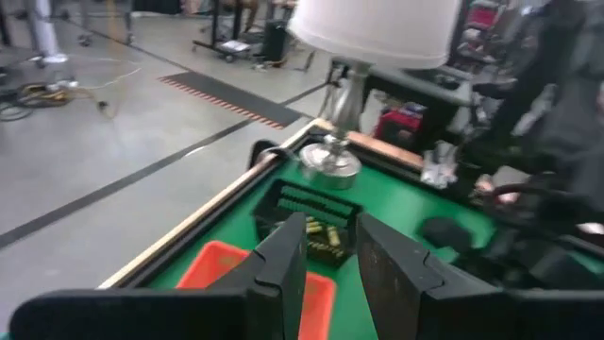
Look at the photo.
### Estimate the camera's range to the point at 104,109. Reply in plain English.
Seen from the camera, the point at 104,109 lies at a depth of 92.5 inches.

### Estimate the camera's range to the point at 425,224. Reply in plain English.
Seen from the camera, the point at 425,224 lies at a depth of 13.1 inches.

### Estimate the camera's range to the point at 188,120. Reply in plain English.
Seen from the camera, the point at 188,120 lies at a depth of 97.7 inches.

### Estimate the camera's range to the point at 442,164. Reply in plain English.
Seen from the camera, the point at 442,164 lies at a depth of 30.0 inches.

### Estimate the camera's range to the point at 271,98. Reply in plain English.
Seen from the camera, the point at 271,98 lies at a depth of 128.2 inches.

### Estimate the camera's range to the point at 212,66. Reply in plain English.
Seen from the camera, the point at 212,66 lies at a depth of 146.5 inches.

